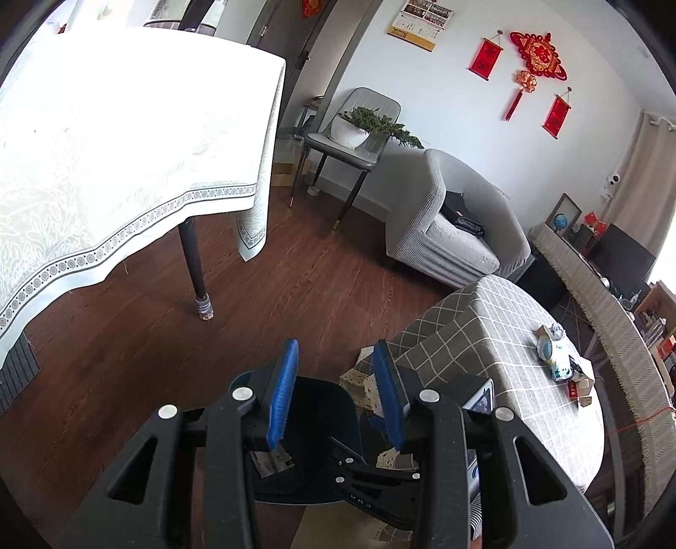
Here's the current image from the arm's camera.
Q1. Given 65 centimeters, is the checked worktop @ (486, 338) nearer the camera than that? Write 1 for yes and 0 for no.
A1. 1

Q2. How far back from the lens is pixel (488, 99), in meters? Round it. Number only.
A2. 1.14

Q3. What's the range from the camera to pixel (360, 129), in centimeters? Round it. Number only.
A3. 121

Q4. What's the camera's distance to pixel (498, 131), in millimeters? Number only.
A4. 1230

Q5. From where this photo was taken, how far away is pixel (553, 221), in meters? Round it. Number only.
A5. 1.35

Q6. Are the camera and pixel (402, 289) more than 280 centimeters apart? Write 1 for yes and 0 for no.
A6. 0

